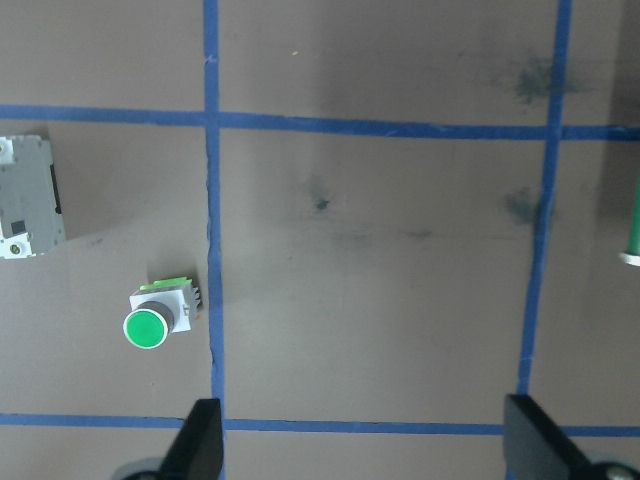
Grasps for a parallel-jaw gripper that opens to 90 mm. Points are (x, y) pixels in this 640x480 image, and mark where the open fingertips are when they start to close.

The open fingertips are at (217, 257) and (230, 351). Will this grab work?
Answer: No

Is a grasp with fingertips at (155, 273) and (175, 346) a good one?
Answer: Yes

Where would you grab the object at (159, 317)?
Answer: [[155, 275], [168, 345]]

